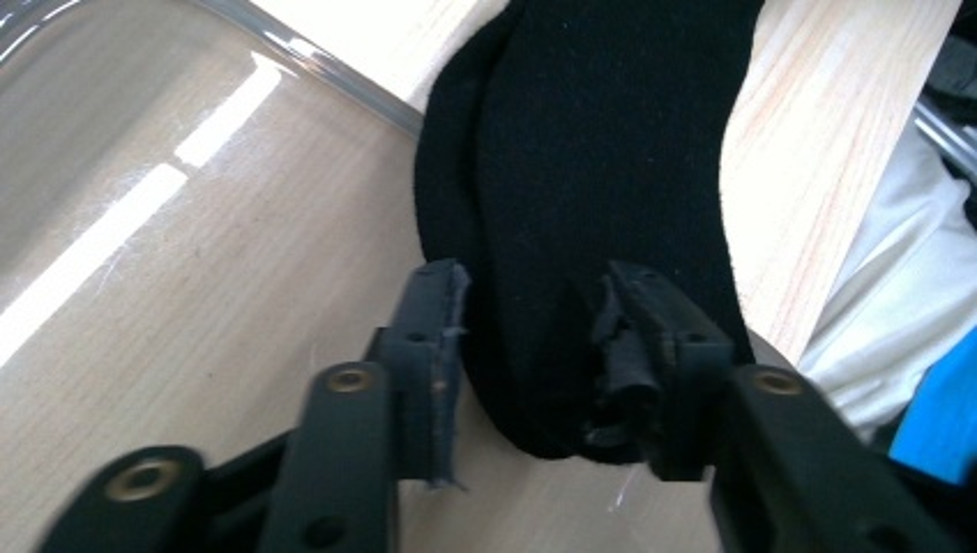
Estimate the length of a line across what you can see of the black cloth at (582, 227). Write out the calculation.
Actual size ≈ 8.4 cm
Opposite edges: (418, 222), (722, 232)
Size in the image = √((722 − 418)² + (232 − 222)²) = 304 px
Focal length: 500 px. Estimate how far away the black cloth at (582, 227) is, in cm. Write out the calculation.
Distance = focal length × actual size / size in the image = 500 × 8.4 / 304 = 13.8 cm
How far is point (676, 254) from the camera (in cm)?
13.1
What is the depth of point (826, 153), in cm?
16.5
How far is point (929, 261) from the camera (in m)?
0.243
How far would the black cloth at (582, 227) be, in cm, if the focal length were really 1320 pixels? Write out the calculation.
Distance = focal length × actual size / size in the image = 1320 × 8.4 / 304 = 36.5 cm
